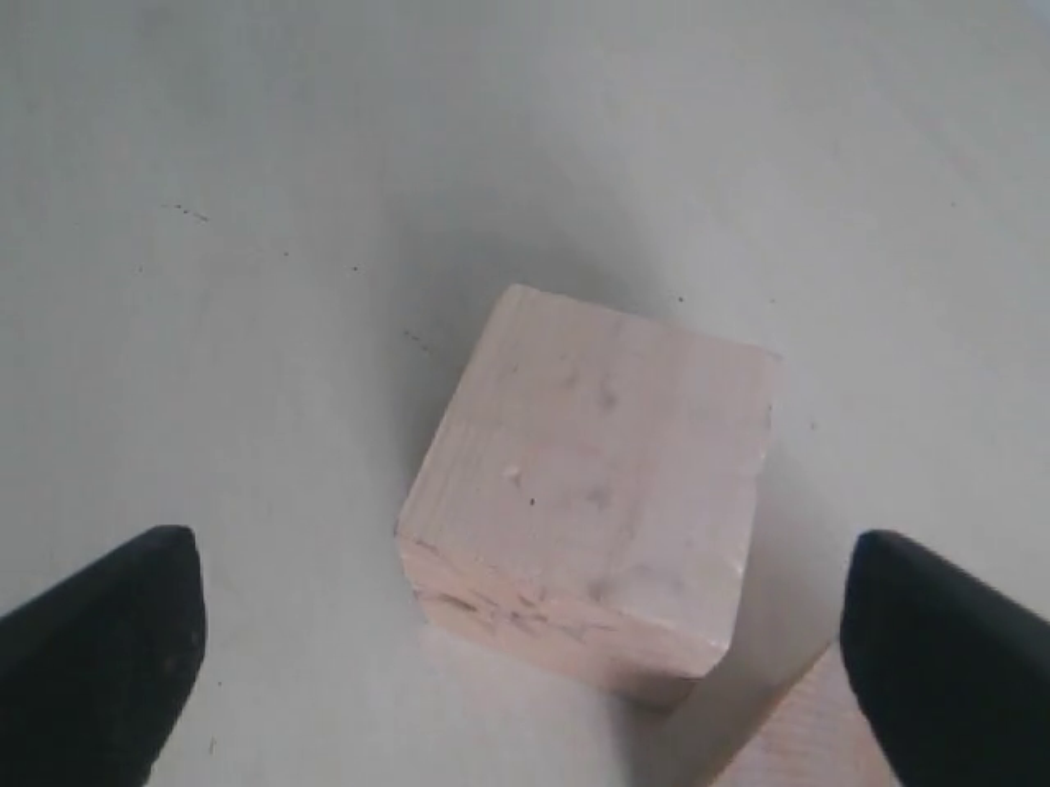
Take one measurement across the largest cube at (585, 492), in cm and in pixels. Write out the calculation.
Physical size ≈ 7.4 cm
Edge pixels: (429, 451), (751, 537)
Size in pixels = √((751 - 429)² + (537 - 451)²) = 333 px
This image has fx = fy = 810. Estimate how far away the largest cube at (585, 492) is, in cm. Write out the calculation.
Distance = focal length × physical size / size in pixels = 810 × 7.4 / 333 = 18.0 cm
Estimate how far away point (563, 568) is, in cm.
17.1
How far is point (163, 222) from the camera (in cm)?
33.9
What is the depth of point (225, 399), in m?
0.29
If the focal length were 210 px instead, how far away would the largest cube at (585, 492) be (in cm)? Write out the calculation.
Distance = focal length × physical size / size in pixels = 210 × 7.4 / 333 = 4.7 cm
